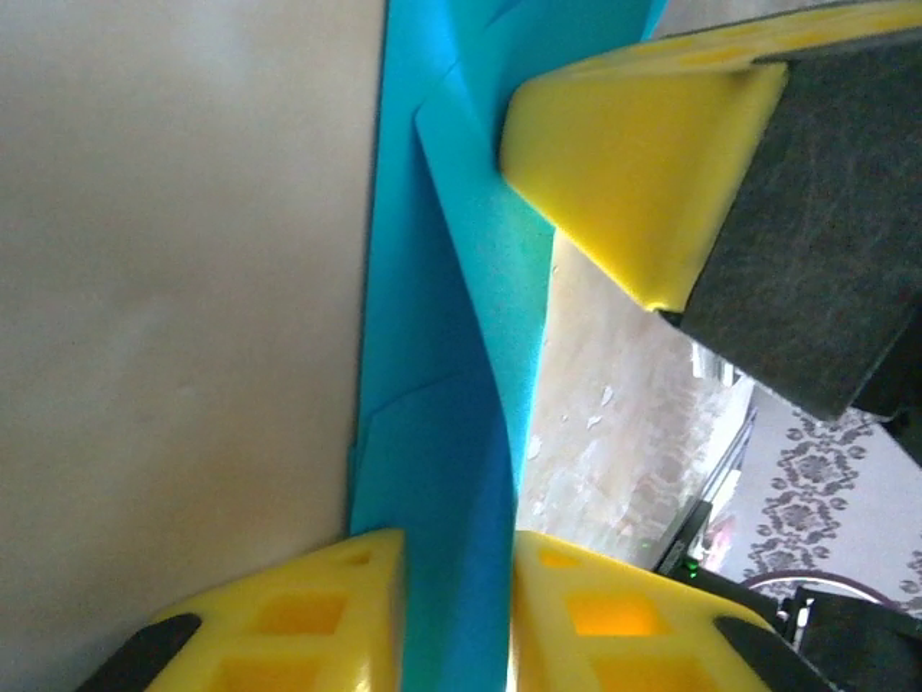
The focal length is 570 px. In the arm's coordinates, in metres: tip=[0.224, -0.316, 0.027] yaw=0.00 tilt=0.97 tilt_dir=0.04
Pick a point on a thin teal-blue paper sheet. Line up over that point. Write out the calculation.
Thin teal-blue paper sheet: at (458, 251)
Going straight down, the gripper lands at: (456, 557)
Gap right in the picture ~ 0.013 m
Gap up in the picture ~ 0.048 m
Picture right, in the arm's axes = (cos(yaw), sin(yaw)) = (cos(0.00), sin(0.00)) = (1.000, 0.000)
Picture up, in the arm's axes = (-sin(yaw), cos(yaw)) = (0.000, 1.000)
Move = gap right * picture right + gap up * picture up = 0.013 * (1.000, 0.000) + 0.048 * (0.000, 1.000) = (0.013, 0.048) m
Target = tip + move = (0.224, -0.316) + (0.013, 0.048) = (0.237, -0.268) m
Distance to move = sqrt(0.013**2 + 0.048**2) = 0.050 m
Lined up before moving (within 0.02 m)? 0.050 >= 0.02, so no
